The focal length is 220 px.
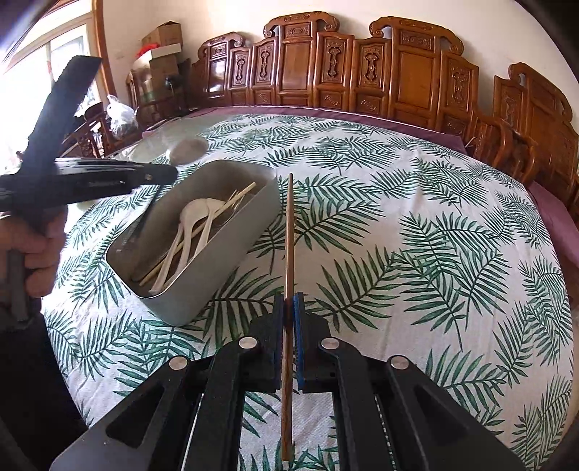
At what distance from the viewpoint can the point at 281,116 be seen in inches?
24.30

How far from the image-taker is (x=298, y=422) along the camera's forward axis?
0.125m

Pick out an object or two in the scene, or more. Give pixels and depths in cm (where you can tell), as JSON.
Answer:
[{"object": "wooden chopstick", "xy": [288, 231]}, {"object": "grey utensil box", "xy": [203, 261], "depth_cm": 17.8}, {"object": "leaf-print cloth", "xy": [415, 235], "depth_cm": 24.0}]

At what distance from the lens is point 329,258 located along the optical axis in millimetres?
229

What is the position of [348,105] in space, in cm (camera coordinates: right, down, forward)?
(33.5, -77.4, 103.7)

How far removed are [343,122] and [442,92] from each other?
77.1 cm

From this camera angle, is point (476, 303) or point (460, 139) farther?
point (460, 139)

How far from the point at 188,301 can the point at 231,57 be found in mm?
1806

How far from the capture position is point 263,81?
1199 millimetres

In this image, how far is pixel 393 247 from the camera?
231 mm

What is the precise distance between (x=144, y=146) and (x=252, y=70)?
41.43 inches

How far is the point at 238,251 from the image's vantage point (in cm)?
22.4

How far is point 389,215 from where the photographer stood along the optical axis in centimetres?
26.8

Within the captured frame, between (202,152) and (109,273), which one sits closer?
(202,152)

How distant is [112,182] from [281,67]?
4.792 feet

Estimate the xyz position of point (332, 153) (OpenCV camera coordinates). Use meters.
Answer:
(0.086, -0.177, 0.402)

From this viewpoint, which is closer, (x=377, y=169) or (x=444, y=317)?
(x=444, y=317)

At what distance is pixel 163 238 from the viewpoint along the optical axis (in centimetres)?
25.9
